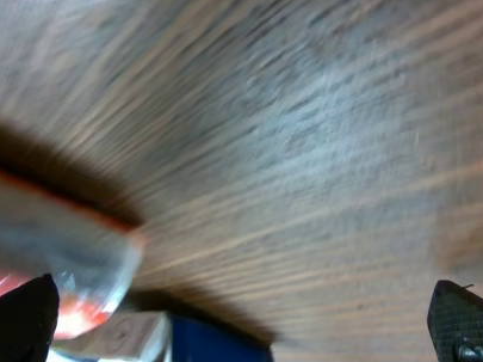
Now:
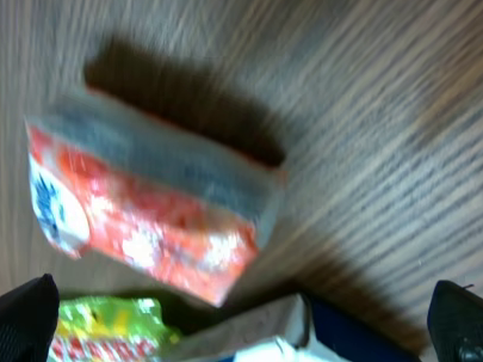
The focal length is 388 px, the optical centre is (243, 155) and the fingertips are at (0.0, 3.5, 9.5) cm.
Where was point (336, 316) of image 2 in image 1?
[198, 325]
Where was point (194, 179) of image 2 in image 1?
[39, 256]
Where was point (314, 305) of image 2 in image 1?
[176, 323]
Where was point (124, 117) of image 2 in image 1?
out of view
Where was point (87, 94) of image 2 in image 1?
out of view
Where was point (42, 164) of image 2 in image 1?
out of view
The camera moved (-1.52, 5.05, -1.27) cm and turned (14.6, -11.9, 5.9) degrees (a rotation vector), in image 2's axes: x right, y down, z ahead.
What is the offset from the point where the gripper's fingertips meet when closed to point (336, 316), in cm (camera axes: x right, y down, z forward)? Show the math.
In image 1: (198, 325)
Lens distortion: small
Without the rotation = (198, 325) rotated by (-14.6, 11.9, -5.9) degrees = (305, 462)
Shift in y = 462 - 316 = 146 px
Pixels from centre = 462 - 155 = 307 px
Depth = (focal length · move down - pixels from centre · move ahead) / shift = (388 · 5.05 - 307 · (-1.27)) / 146 = (1959.4 - (-389.89)) / 146 = 2349.29 / 146 = 16.1 cm
Right of the camera = (x - centre x) · depth / focal length = (336 - 243) · 16.1 / 388 = 3.9 cm
Down from the camera = (y - centre y) · depth / focal length = (316 - 155) · 16.1 / 388 = 6.7 cm
From the fingertips = (right, down, depth) - fingertips = (3.9, 6.7, 16.1) - (0.0, 3.5, 9.5) = (3.9, 3.2, 6.6) cm
If I closed now, would that point be between the fingertips? no
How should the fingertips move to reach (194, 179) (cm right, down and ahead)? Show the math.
In image 1: (39, 256)
Lens distortion: small
Without the rotation = (39, 256) rotated by (-14.6, 11.9, -5.9) degrees = (134, 376)
Shift in y = 376 - 179 = 197 px
Pixels from centre = 376 - 155 = 221 px
Depth = (focal length · move down - pixels from centre · move ahead) / shift = (388 · 5.05 - 221 · (-1.27)) / 197 = (1959.4 - (-280.67)) / 197 = 2240.07 / 197 = 11.4 cm
Right of the camera = (x - centre x) · depth / focal length = (194 - 243) · 11.4 / 388 = -1.4 cm
Down from the camera = (y - centre y) · depth / focal length = (179 - 155) · 11.4 / 388 = 0.7 cm
From the fingertips = (right, down, depth) - fingertips = (-1.4, 0.7, 11.4) - (0.0, 3.5, 9.5) = (-1.4, -2.8, 1.9) cm
If I closed now, would that point be between the fingertips? no
